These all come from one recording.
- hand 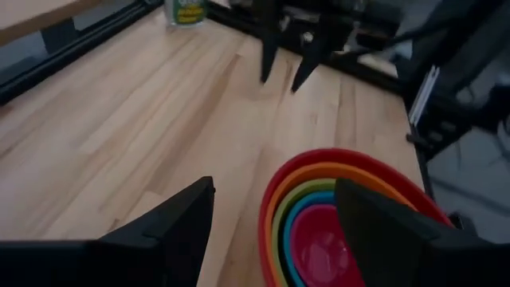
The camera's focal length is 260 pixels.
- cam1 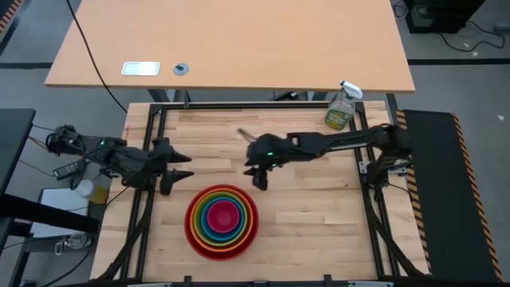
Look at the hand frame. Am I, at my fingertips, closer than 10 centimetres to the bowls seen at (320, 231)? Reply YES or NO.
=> NO.
